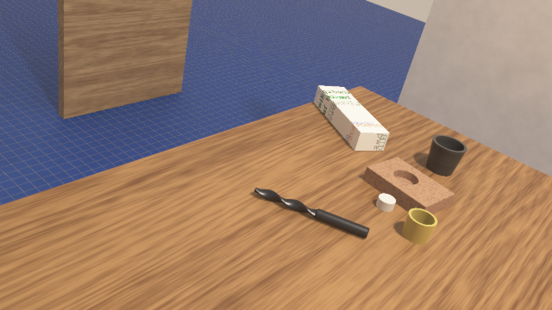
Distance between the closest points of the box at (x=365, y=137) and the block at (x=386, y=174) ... 1.9in
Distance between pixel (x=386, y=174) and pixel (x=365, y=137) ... 3.6in
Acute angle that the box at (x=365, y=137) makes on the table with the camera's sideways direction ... 71°
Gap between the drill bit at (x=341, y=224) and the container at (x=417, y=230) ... 1.8in
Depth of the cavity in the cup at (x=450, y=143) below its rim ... 1.6in
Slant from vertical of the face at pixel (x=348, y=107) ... 90°
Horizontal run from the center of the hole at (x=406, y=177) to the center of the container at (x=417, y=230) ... 3.8in
